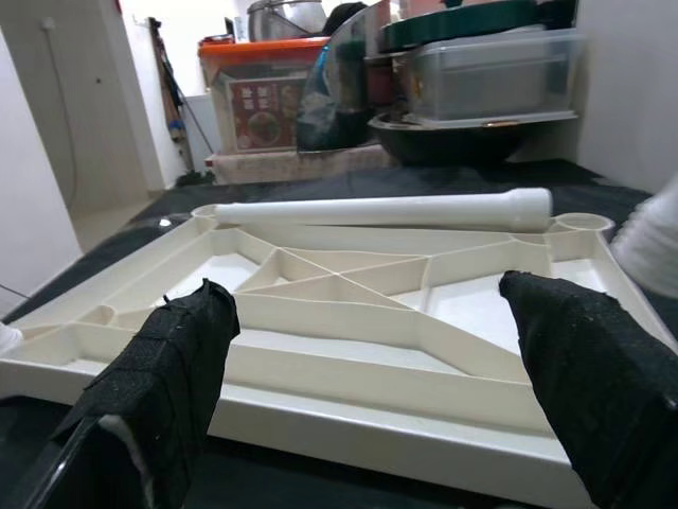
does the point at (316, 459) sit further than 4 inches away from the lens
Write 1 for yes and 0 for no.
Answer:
1
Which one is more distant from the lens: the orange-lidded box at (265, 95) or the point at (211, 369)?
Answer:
orange-lidded box at (265, 95)
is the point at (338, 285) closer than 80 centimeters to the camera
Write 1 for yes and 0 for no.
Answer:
1
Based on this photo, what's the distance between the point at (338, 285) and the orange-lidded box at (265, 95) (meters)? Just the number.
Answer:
0.830
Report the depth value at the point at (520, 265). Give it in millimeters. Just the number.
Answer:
400
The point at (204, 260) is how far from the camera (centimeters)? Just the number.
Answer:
47.7
